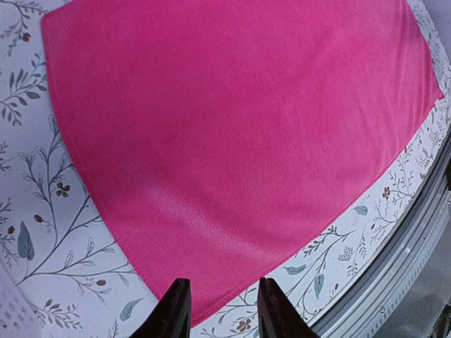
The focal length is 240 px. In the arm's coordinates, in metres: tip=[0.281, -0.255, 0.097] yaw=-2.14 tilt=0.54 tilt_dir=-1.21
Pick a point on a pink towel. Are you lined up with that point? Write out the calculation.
Pink towel: pixel (227, 124)
Spot straight below the gripper: (183, 229)
Gap right in the image ≈ 0.038 m
Gap up in the image ≈ 0.082 m
Image right, in the arm's axes = (cos(yaw), sin(yaw)) = (cos(-2.14), sin(-2.14)) = (-0.539, -0.842)
Image up, in the arm's axes = (-sin(yaw), cos(yaw)) = (0.842, -0.539)
Move = gap right × image right + gap up × image up = 0.038 × (-0.539, -0.842) + 0.082 × (0.842, -0.539) = (0.049, -0.076) m
New position = tip + move = (0.281, -0.255) + (0.049, -0.076) = (0.330, -0.331) m
Distance to move = √(0.049² + (-0.076)²) = 0.090 m
Lined up (within 0.02 m)? 0.090 ≥ 0.02, so no
